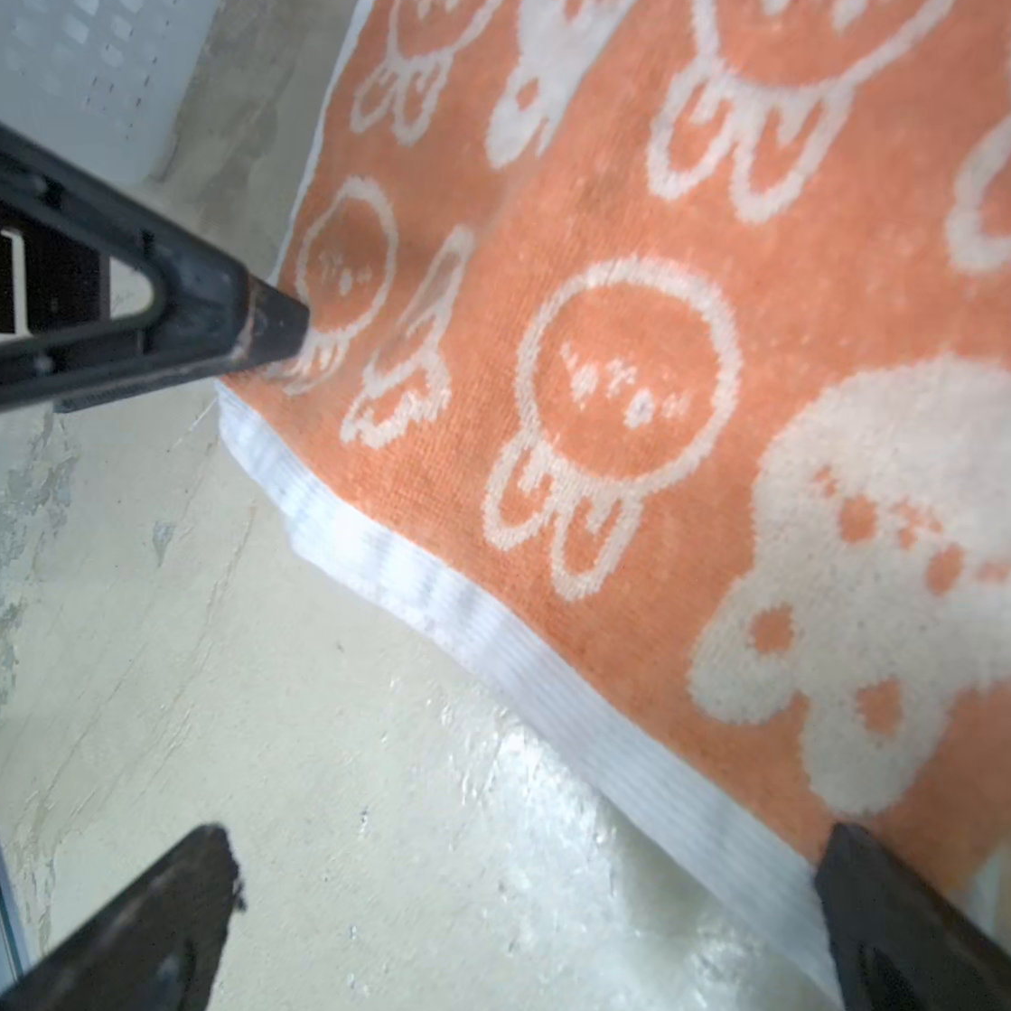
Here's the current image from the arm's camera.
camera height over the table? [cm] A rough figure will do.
12 cm
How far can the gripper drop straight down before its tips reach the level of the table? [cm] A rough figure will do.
3 cm
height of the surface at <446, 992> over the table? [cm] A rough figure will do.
0 cm
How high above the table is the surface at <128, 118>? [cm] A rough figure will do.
2 cm
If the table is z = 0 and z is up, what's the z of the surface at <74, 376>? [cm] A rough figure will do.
8 cm
